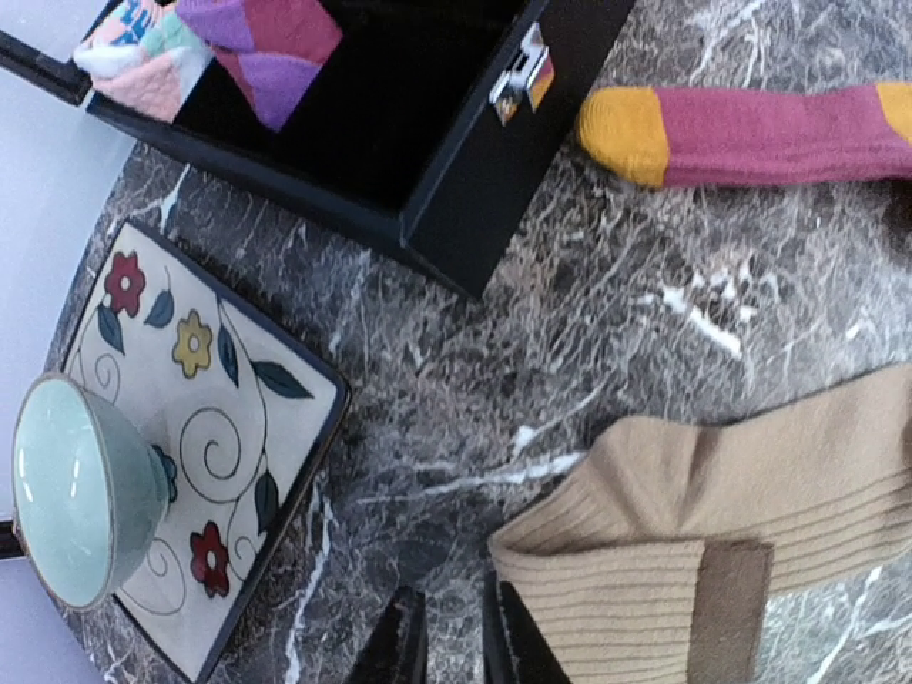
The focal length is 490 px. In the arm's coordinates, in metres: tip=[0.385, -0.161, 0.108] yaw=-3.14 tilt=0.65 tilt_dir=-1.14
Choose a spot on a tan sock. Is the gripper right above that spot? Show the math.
Tan sock: at (644, 566)
Spot straight below the gripper: (525, 523)
Offset right in the picture ≈ 0.045 m
Offset up in the picture ≈ -0.016 m
Picture right, in the arm's axes = (cos(yaw), sin(yaw)) = (cos(-3.14), sin(-3.14)) = (-1.000, -0.002)
Picture up, in the arm's axes = (-sin(yaw), cos(yaw)) = (0.002, -1.000)
Move = offset right × picture right + offset up × picture up = 0.045 × (-1.000, -0.002) + (-0.016) × (0.002, -1.000) = (-0.045, 0.016) m
Target = tip + move = (0.385, -0.161) + (-0.045, 0.016) = (0.340, -0.145) m
Distance to move = √((-0.045)² + 0.016²) = 0.048 m
Lined up (within 0.02 m)? 0.048 ≥ 0.02, so no
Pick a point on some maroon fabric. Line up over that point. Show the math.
Maroon fabric: at (730, 136)
Spot straight below the gripper: (525, 523)
Offset right in the picture ≈ 0.094 m
Offset up in the picture ≈ 0.144 m
Picture right, in the arm's axes = (cos(yaw), sin(yaw)) = (cos(-3.14), sin(-3.14)) = (-1.000, -0.002)
Picture up, in the arm's axes = (-sin(yaw), cos(yaw)) = (0.002, -1.000)
Move = offset right × picture right + offset up × picture up = 0.094 × (-1.000, -0.002) + 0.144 × (0.002, -1.000) = (-0.094, -0.144) m
Target = tip + move = (0.385, -0.161) + (-0.094, -0.144) = (0.291, -0.305) m
Distance to move = √((-0.094)² + (-0.144)²) = 0.172 m
Already lined up (within 0.02 m)? 0.172 ≥ 0.02, so no
